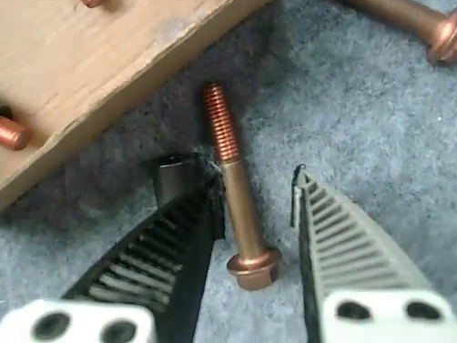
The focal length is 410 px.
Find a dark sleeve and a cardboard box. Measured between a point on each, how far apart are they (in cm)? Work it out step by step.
Dark sleeve: at (175, 175), depth ≈ 14.3 cm
Cardboard box: at (93, 43), depth ≈ 15.1 cm
Offset across the image ≈ 5.7 cm
Depth offset = 15.1 - 14.3 = 0.8 cm
Straight-line distance = √(offset across the image² + depth offset²) = √(5.7² + 0.8²) = 5.8 cm
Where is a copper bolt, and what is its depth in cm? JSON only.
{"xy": [228, 151], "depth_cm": 14.7}
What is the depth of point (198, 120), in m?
0.155
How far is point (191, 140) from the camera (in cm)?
15.6
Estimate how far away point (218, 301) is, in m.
0.166
